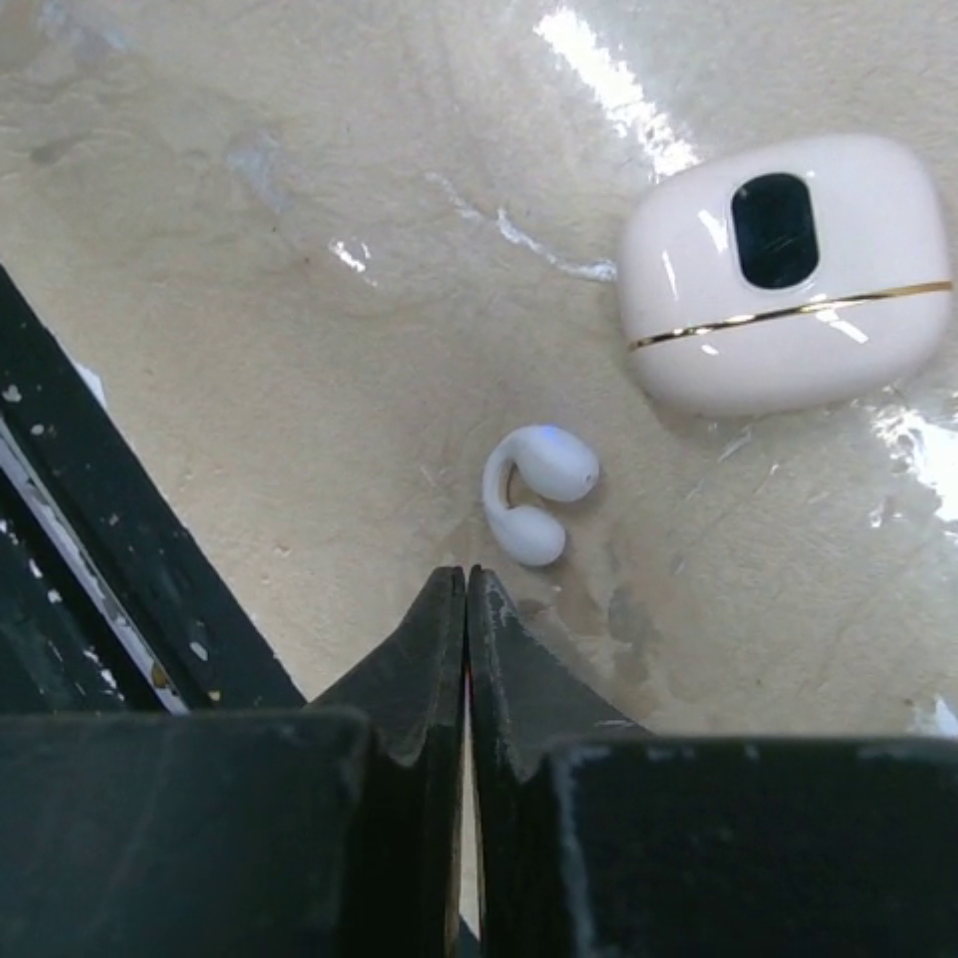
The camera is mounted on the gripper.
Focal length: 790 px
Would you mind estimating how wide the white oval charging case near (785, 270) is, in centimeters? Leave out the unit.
5.2
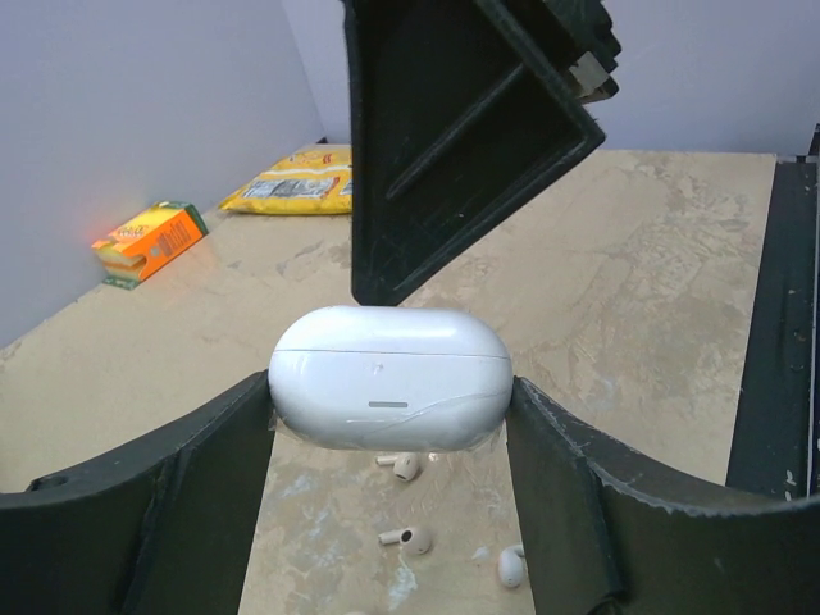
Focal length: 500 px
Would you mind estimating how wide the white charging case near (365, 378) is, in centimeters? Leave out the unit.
3.8
